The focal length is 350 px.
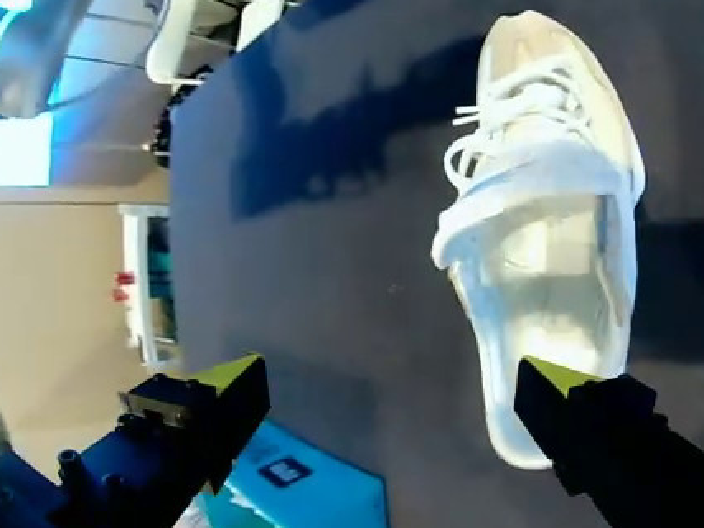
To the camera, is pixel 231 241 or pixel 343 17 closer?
pixel 343 17

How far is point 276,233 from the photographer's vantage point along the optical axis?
1.507 ft

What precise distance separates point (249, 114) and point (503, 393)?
50.8cm

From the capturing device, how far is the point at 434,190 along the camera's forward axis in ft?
0.956

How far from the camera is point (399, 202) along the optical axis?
1.045ft

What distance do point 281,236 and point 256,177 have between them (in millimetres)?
107

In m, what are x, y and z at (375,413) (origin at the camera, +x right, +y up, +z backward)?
(0.022, -0.168, -0.367)

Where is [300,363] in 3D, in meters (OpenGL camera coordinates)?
(-0.069, -0.133, -0.449)

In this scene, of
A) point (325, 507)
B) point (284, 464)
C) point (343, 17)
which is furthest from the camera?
point (284, 464)

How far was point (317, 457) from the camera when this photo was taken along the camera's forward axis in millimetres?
426

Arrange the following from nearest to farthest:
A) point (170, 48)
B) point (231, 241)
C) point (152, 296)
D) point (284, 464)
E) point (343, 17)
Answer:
point (343, 17) < point (284, 464) < point (231, 241) < point (170, 48) < point (152, 296)

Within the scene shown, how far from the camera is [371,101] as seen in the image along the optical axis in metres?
0.330

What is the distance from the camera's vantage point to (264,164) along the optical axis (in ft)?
1.542

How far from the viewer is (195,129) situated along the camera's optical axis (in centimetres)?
66.2

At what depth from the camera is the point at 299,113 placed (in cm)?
41.1

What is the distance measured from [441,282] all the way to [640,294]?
0.167 meters

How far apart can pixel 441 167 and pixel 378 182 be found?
7.1cm

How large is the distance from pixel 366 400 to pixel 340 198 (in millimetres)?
225

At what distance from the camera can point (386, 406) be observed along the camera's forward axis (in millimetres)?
354

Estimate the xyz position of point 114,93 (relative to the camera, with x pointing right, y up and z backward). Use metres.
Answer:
(-1.369, 0.887, -1.442)

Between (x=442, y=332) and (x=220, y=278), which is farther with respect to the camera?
(x=220, y=278)

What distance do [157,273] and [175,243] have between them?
35.63 inches
